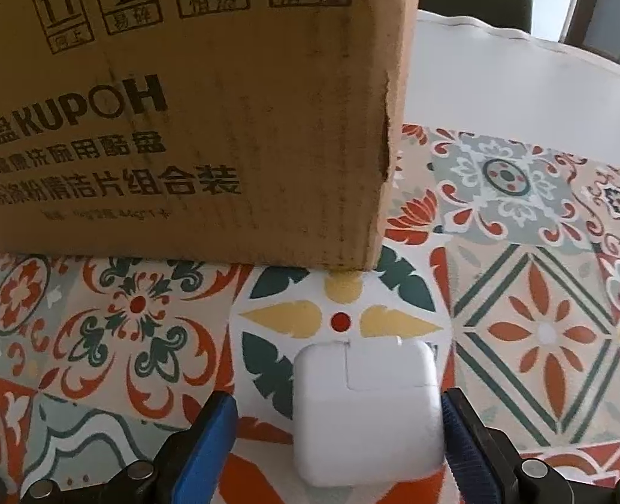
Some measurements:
How far away does the point at (203,229) sit from the point where this was shot? In metres, please.
Depth: 0.139 m.
how far away is the point at (555,123) from the point at (575,163)
In metres, please.
~0.053 m
What's the z-distance of the point at (575,163) from the camera? In metres, please.
Looks like 0.203 m.
Report the depth value at the point at (555,123). In metres, please.
Its depth is about 0.234 m.
